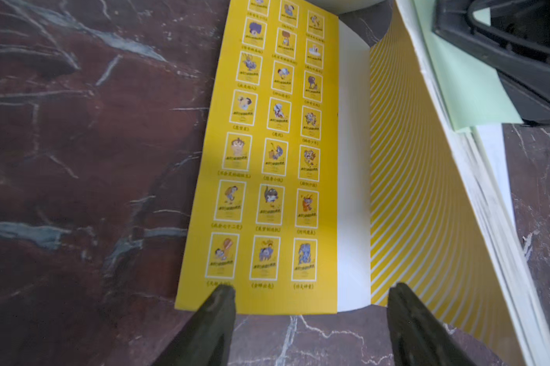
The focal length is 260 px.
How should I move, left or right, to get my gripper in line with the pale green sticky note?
Right
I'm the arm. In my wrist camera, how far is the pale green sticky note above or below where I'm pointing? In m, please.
Up 0.056 meters
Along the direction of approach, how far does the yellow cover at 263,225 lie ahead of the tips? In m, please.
Approx. 0.058 meters
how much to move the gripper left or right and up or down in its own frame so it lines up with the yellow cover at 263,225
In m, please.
Left 0.028 meters and down 0.023 meters
